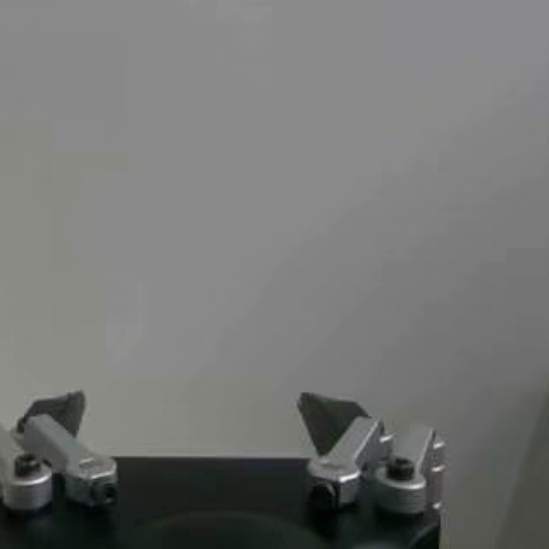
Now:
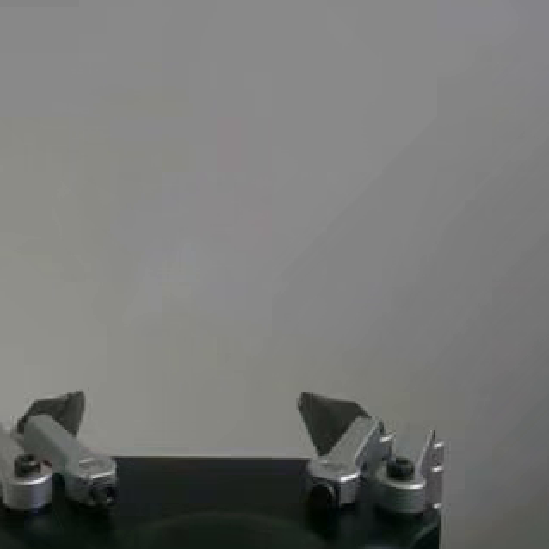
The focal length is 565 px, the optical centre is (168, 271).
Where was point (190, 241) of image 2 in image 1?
[114, 323]
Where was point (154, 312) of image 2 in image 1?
[85, 384]
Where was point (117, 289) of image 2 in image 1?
[53, 366]
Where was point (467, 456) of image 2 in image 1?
hidden
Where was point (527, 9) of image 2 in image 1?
[372, 133]
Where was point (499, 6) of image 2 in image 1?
[351, 130]
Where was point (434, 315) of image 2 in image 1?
[319, 377]
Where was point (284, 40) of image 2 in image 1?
[185, 157]
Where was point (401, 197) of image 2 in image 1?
[286, 281]
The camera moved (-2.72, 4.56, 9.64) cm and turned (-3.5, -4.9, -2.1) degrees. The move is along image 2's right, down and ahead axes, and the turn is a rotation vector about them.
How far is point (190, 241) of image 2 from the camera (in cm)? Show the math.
Match in image 1: (114, 323)
Lens distortion: small
Without the rotation = (114, 323) rotated by (3.5, 4.9, 2.1) degrees = (161, 287)
Shift in y = 287 - 241 = 46 px
Pixels from centre = 287 - 271 = 16 px
Depth = (focal length · move down - pixels from centre · move ahead) / shift = (565 · 4.56 - 16 · 9.64) / 46 = (2576.4 - 154.24) / 46 = 2422.16 / 46 = 52.7 cm
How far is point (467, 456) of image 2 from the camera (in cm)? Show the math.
Match in image 1: hidden, so can't triangulate
Depth ≈ 52.9 cm
